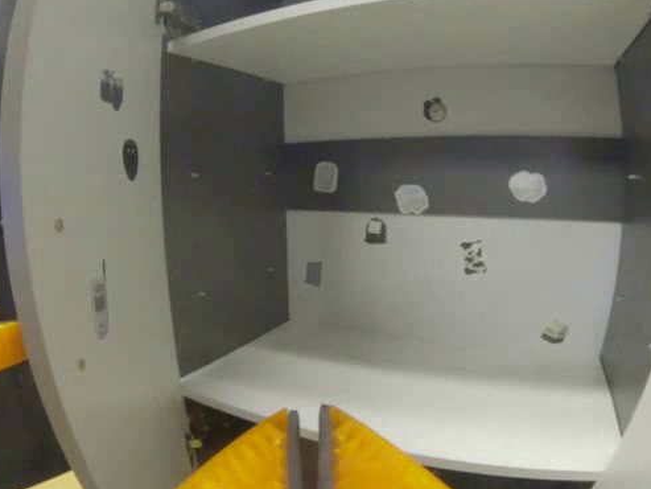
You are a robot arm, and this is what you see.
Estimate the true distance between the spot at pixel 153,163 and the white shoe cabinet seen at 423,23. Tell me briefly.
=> Close to 13.7 inches.
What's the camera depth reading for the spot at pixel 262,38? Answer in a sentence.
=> It's 17.4 inches away.
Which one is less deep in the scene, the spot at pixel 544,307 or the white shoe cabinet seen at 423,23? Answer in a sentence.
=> The white shoe cabinet seen at 423,23 sits closer.
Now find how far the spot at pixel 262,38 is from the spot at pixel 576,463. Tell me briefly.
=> About 24.0 inches, straight-line.
